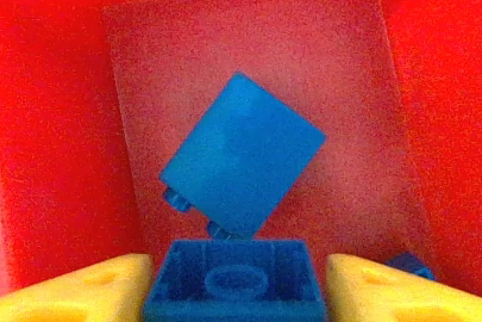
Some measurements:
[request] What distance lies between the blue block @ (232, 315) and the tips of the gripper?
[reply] It measures 0.015 metres.
